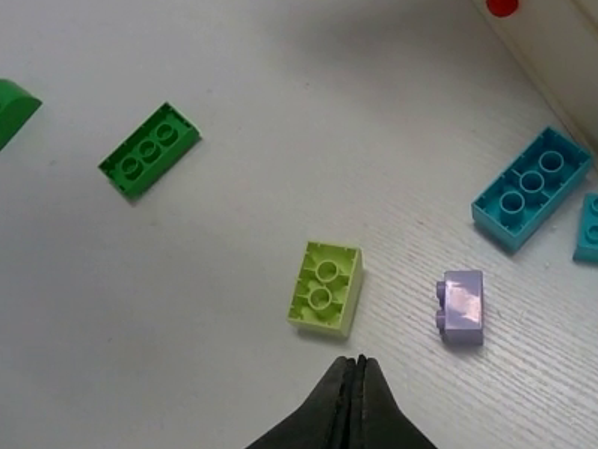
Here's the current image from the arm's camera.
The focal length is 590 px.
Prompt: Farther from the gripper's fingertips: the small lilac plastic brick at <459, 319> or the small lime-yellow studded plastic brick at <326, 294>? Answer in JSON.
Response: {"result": "small lime-yellow studded plastic brick"}

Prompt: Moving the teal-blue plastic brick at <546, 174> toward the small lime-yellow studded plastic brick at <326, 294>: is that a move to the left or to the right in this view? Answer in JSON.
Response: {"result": "left"}

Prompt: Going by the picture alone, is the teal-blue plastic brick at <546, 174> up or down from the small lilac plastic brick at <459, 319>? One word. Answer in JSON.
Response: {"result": "up"}

